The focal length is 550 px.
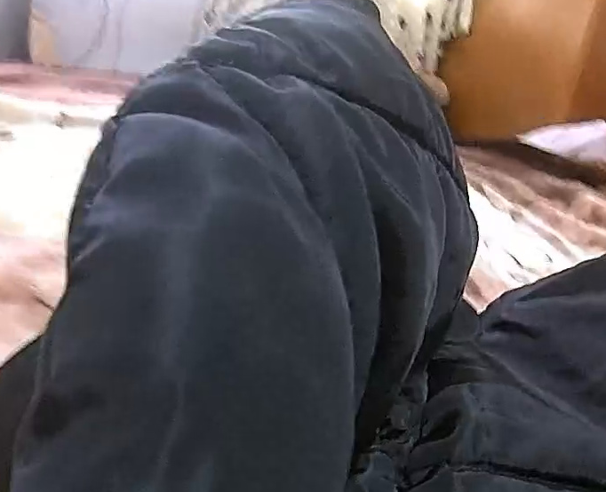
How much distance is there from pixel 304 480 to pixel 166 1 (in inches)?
67.43

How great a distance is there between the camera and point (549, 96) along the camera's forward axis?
1.244 metres

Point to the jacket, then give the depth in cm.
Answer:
(222, 407), 6.9 cm

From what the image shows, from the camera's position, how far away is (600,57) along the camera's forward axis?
45.44 inches

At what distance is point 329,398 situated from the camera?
80 mm

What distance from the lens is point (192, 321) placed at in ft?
0.237

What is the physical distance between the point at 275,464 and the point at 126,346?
0.026 m

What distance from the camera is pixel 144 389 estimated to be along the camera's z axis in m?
0.065

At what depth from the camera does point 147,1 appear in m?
1.529

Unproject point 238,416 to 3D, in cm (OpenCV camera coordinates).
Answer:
(-0.8, 2.2, 6.9)

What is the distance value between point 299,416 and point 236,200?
35 millimetres

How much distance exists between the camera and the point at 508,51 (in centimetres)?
136.1

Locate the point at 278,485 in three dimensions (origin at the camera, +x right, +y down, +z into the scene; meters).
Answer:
(-0.003, 0.032, 0.069)

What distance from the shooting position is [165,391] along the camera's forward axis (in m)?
0.066
